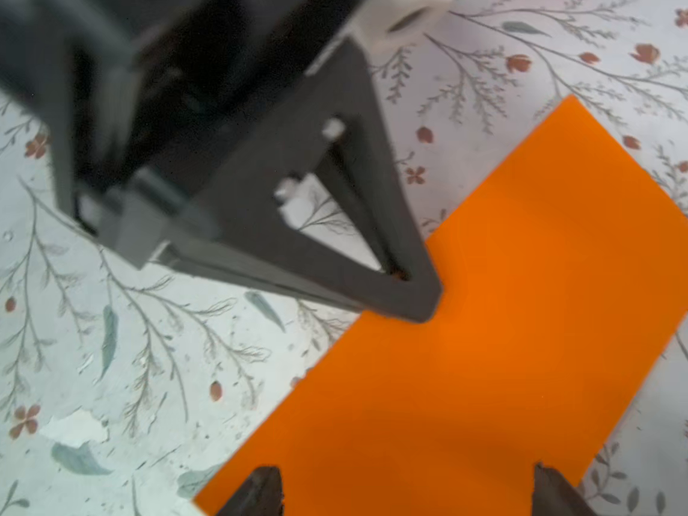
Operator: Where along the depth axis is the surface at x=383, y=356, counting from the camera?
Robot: 5.2 in, roughly.
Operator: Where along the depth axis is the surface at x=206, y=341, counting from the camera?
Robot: 8.1 in, roughly.
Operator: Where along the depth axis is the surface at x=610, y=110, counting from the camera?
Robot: 8.1 in, roughly.
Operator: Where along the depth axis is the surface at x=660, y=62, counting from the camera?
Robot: 8.3 in, roughly.
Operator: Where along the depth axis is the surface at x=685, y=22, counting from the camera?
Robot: 8.5 in, roughly.
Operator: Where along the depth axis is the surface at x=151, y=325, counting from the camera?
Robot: 8.5 in, roughly.
